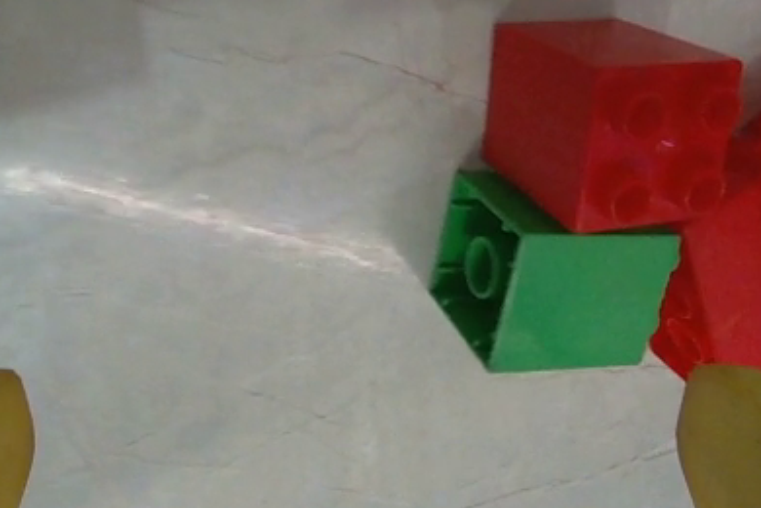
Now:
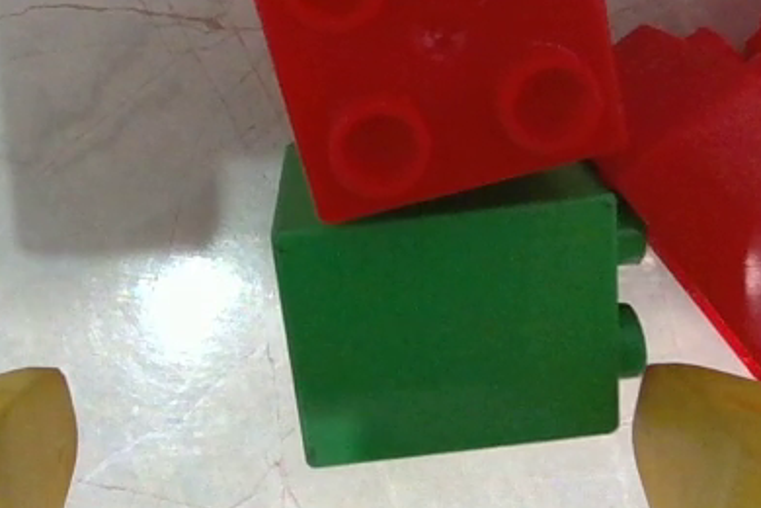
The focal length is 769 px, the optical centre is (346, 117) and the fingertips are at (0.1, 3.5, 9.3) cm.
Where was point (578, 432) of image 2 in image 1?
[621, 364]
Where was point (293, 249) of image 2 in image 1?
[550, 243]
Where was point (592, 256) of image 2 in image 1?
[663, 267]
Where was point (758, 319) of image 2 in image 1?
[713, 311]
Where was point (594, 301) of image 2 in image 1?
[655, 291]
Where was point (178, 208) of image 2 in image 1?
[377, 202]
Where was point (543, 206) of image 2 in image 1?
[654, 237]
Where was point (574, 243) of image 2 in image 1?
[659, 258]
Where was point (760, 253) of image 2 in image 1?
[722, 276]
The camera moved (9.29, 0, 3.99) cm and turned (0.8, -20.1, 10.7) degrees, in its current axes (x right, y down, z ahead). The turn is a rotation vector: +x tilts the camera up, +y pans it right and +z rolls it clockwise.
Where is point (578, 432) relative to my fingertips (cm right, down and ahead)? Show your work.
Same point in image 1: (621, 364)
Lens distortion: small
With the camera's turn undone = (621, 364) rotated by (-0.8, 20.1, -10.7) degrees = (1046, 338)
Shift in x = 1046 - 578 = 468 px
Pixels from centre = 1046 - 346 = 700 px
Depth = (focal length * move right - pixels from centre * move ahead) / shift = (769 * 9.29 - 700 * 3.99) / 468 = (7144.01 - 2793) / 468 = 4351.01 / 468 = 9.3 cm
Right of the camera = (x - centre x) * depth / focal length = (578 - 346) * 9.3 / 769 = 2.8 cm
Down from the camera = (y - centre y) * depth / focal length = (432 - 117) * 9.3 / 769 = 3.8 cm
Offset = (right, down, depth) - fingertips = (2.8, 3.8, 9.3) - (0.1, 3.5, 9.3) = (2.7, 0.3, 0.0) cm
Would closing now pinch that exact spot? maybe
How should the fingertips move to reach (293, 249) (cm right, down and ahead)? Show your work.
Same point in image 1: (550, 243)
Lens distortion: small
With the camera's turn undone = (550, 243) rotated by (-0.8, 20.1, -10.7) degrees = (910, 202)
Shift in x = 910 - 293 = 617 px
Pixels from centre = 910 - 346 = 564 px
Depth = (focal length * move right - pixels from centre * move ahead) / shift = (769 * 9.29 - 564 * 3.99) / 617 = (7144.01 - 2250.36) / 617 = 4893.65 / 617 = 7.9 cm
Right of the camera = (x - centre x) * depth / focal length = (293 - 346) * 7.9 / 769 = -0.5 cm
Down from the camera = (y - centre y) * depth / focal length = (249 - 117) * 7.9 / 769 = 1.4 cm
Offset = (right, down, depth) - fingertips = (-0.5, 1.4, 7.9) - (0.1, 3.5, 9.3) = (-0.6, -2.1, -1.4) cm
Would closing now pinch that exact spot? no
